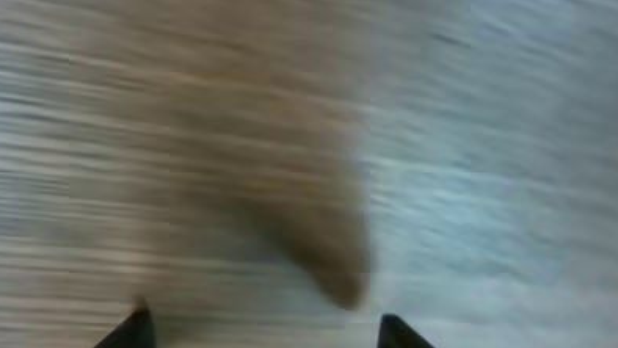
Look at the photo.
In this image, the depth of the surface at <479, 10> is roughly 71mm.
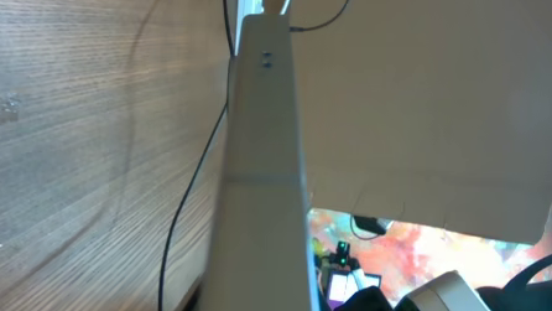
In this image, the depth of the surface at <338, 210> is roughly 1025mm.
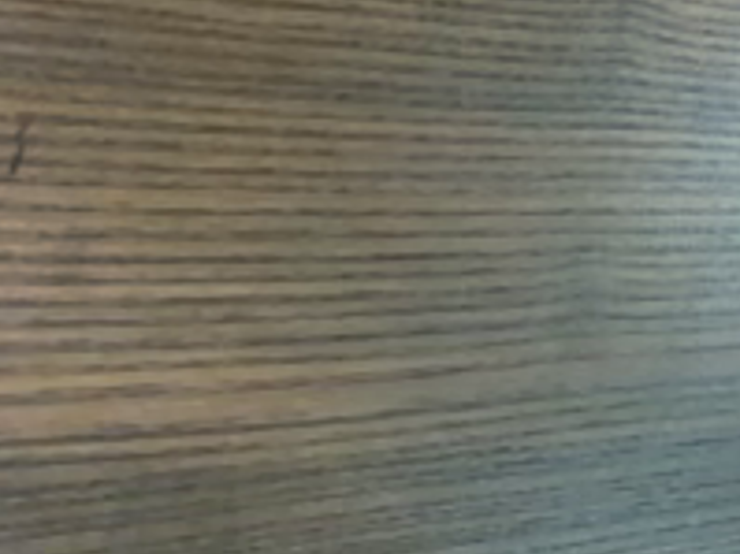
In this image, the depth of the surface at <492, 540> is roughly 192mm.
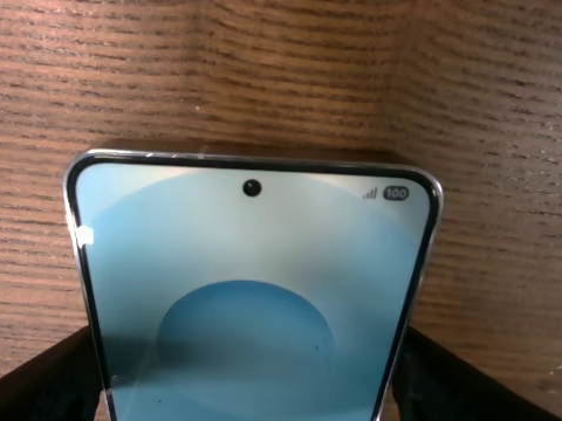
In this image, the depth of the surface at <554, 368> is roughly 107mm.
